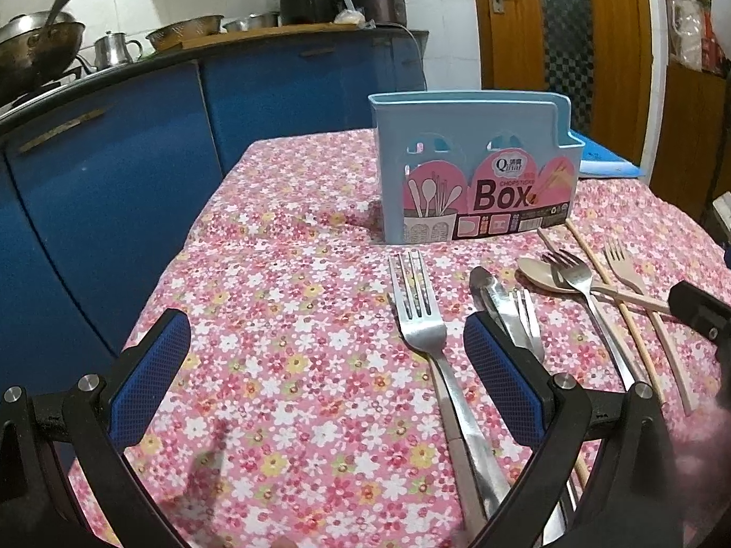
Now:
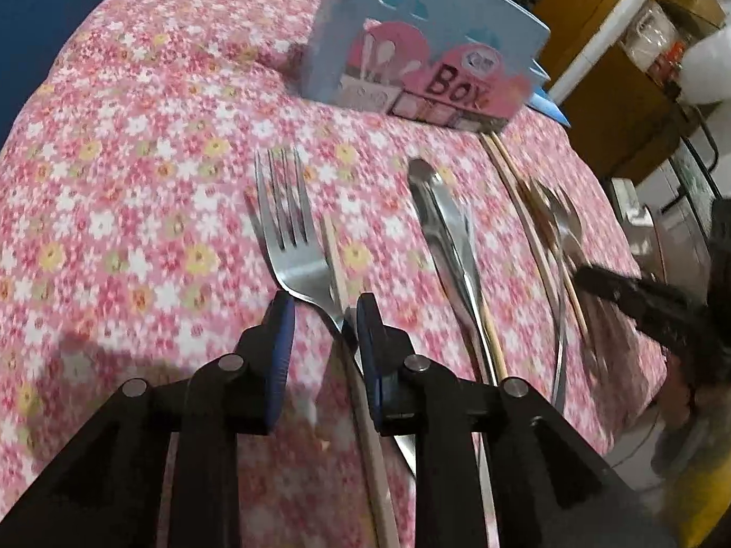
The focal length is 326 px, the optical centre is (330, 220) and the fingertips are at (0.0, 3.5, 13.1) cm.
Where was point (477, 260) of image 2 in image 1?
[540, 337]
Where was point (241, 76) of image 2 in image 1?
[336, 237]
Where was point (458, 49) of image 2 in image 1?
[485, 162]
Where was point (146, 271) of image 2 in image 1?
[257, 371]
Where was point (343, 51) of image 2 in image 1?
[399, 199]
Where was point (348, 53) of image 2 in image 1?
[402, 199]
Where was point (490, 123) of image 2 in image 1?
[552, 213]
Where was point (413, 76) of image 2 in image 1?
[460, 201]
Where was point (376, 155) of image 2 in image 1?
[440, 275]
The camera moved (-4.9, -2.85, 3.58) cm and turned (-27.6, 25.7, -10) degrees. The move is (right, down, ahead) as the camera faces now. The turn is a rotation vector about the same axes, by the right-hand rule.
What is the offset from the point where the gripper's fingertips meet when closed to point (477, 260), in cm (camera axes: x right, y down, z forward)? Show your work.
Same point in image 1: (540, 337)
Lens distortion: too large to triangulate
Depth ≈ 17.0 cm
Right of the camera ≈ 8.4 cm
Down from the camera ≈ 2.2 cm
Offset = (right, down, depth) − fingertips = (8.4, 2.2, 17.0) − (0.0, 3.5, 13.1) = (8.4, -1.3, 3.9) cm
Is that point where the fingertips would close? no
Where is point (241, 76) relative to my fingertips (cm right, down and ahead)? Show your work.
Same point in image 1: (336, 237)
Lens distortion: too large to triangulate
Depth ≈ 21.0 cm
Right of the camera ≈ -6.3 cm
Down from the camera ≈ -10.2 cm
Offset = (right, down, depth) − fingertips = (-6.3, -10.2, 21.0) − (0.0, 3.5, 13.1) = (-6.3, -13.7, 7.9) cm
Is that point where the fingertips would close? no
